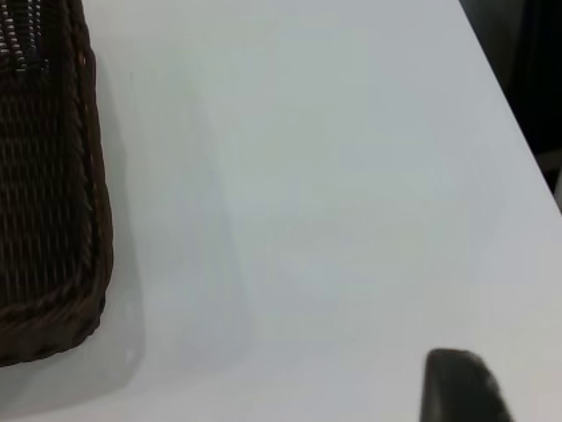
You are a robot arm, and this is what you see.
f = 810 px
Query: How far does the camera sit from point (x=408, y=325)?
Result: approx. 524 millimeters
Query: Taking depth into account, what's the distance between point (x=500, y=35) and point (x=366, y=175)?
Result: approx. 501 millimeters
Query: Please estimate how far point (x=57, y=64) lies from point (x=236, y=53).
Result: approx. 140 millimeters
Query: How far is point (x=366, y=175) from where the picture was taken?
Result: approx. 586 millimeters
